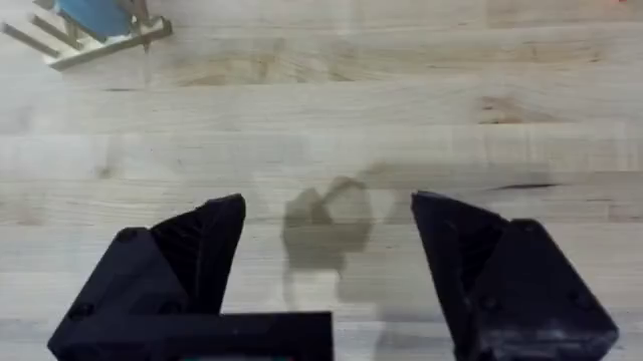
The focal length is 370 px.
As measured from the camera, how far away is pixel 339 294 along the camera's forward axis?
13.31 inches

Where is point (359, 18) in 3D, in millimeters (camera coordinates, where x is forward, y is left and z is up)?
(355, -32, 152)

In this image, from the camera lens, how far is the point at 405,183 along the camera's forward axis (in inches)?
13.36

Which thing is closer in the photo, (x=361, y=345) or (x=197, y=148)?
(x=361, y=345)

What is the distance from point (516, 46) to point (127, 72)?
1.244 ft

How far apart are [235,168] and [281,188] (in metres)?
0.049

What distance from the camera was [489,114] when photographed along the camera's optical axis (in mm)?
338

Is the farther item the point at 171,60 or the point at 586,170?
the point at 171,60

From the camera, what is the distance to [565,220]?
0.325 meters

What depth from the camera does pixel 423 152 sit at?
13.38 inches

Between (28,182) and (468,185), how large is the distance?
17.02 inches

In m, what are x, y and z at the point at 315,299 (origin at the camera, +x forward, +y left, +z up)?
(0.340, 0.009, -0.115)

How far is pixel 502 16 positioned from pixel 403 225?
21.7 cm

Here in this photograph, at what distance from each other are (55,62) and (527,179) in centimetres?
46.5

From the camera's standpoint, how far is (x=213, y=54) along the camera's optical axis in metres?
0.364

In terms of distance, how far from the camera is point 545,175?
329 millimetres

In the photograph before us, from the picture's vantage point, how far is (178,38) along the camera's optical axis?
36.9 cm

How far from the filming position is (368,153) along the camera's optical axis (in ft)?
1.129

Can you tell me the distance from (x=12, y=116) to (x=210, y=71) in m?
0.213

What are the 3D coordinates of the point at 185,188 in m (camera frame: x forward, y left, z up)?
(0.357, 0.137, -0.012)
